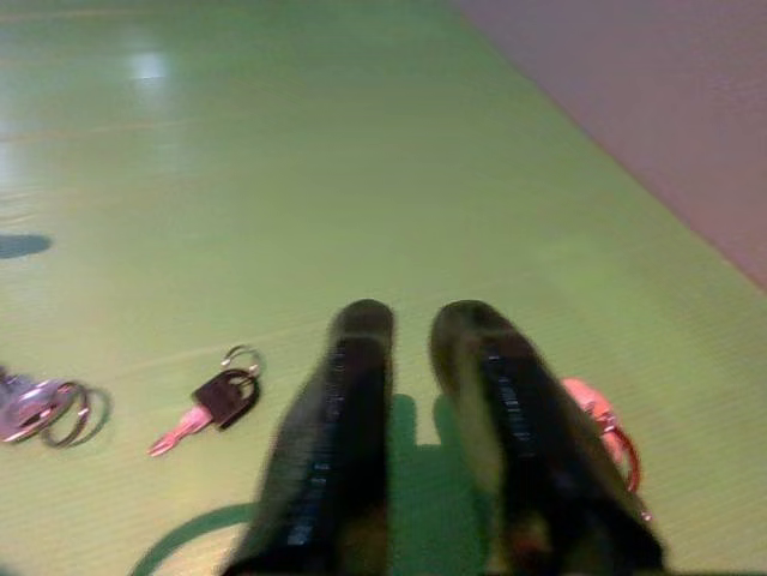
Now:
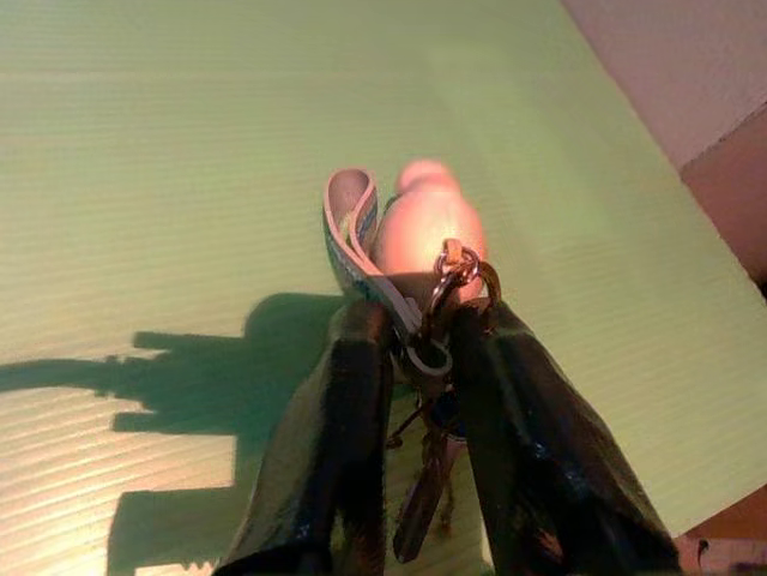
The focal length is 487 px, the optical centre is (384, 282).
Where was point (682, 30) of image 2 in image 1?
[751, 197]
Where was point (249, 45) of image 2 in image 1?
[405, 279]
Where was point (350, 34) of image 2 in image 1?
[473, 253]
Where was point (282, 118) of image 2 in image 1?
hidden
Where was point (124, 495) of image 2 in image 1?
out of view
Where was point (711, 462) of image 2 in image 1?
out of view
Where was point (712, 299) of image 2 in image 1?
out of view
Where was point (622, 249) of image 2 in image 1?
[748, 397]
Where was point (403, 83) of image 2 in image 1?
[520, 284]
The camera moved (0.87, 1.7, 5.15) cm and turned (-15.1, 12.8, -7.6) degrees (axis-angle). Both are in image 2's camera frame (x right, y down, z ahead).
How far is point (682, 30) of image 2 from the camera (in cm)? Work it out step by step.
Match in image 1: (751, 197)
Lens distortion: small
Without the rotation = (751, 197) rotated by (15.1, -12.8, 7.6) degrees = (635, 118)
Disparity in y = 118 - 30 = 88 px
Pixels from centre = 118 - 282 = -164 px
Depth = (focal length * move down - pixels from centre * move ahead) / disparity = (487 * 1.7 - (-164) * 5.15) / 88 = (827.9 - (-844.6)) / 88 = 1672.5 / 88 = 19.0 cm
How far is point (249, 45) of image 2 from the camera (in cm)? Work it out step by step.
Match in image 1: (405, 279)
Lens distortion: small
Without the rotation = (405, 279) rotated by (15.1, -12.8, 7.6) degrees = (303, 142)
Disparity in y = 142 - 45 = 97 px
Pixels from centre = 142 - 282 = -140 px
Depth = (focal length * move down - pixels from centre * move ahead) / disparity = (487 * 1.7 - (-140) * 5.15) / 97 = (827.9 - (-721)) / 97 = 1548.9 / 97 = 16.0 cm
